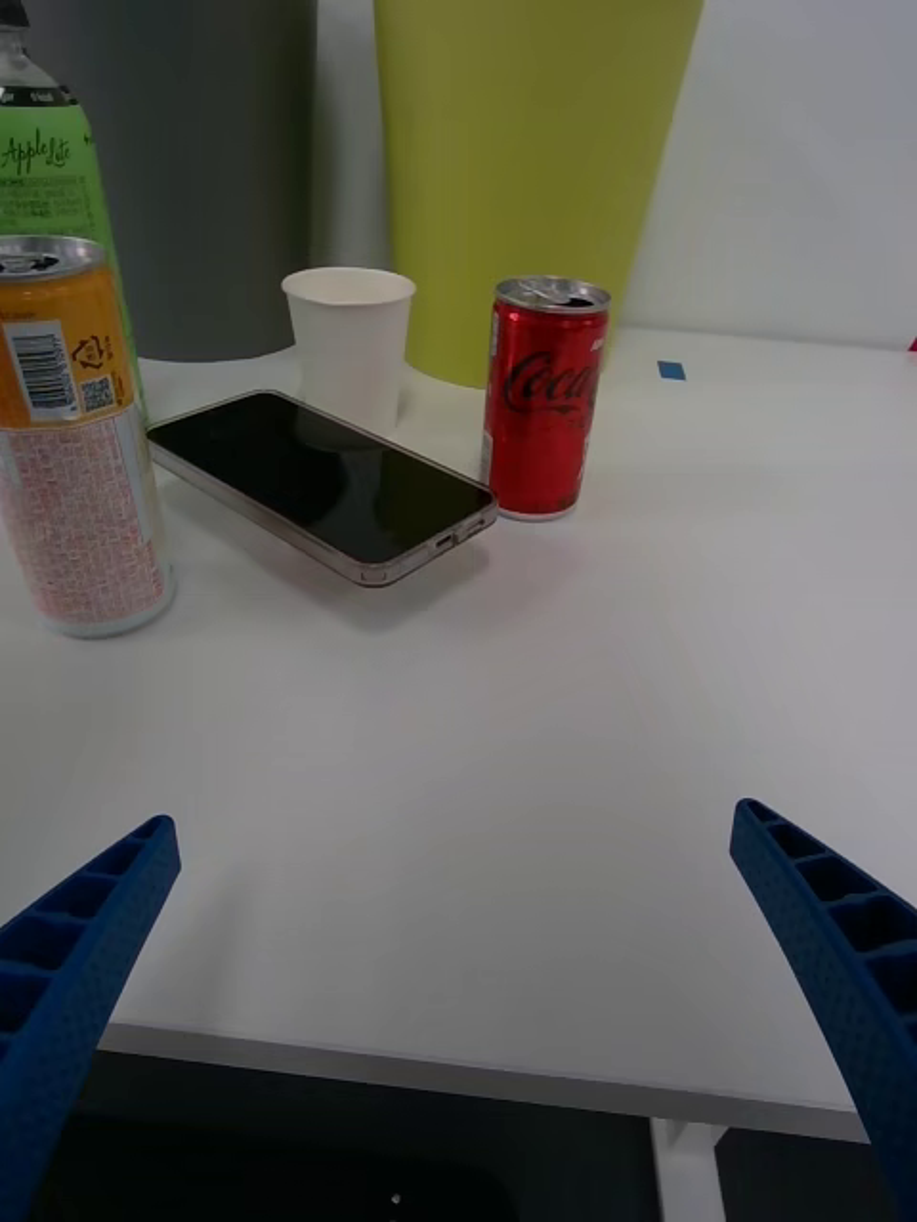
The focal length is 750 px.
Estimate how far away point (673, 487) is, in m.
0.41
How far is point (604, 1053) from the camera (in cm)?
18.0
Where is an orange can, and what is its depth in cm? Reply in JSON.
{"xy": [58, 316], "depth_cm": 21.6}
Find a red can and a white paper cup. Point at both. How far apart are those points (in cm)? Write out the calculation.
Red can: pixel (545, 350), depth ~ 32.1 cm
White paper cup: pixel (352, 340), depth ~ 39.0 cm
Gap in the image plane ~ 9.7 cm
Depth gap = 39.0 - 32.1 = 6.9 cm
Straight-line distance = sqrt(gap in the image plane**2 + depth gap**2) = sqrt(9.7**2 + 6.9**2) = 11.9 cm
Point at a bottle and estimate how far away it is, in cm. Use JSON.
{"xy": [48, 167], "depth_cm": 31.1}
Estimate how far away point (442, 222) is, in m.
0.46
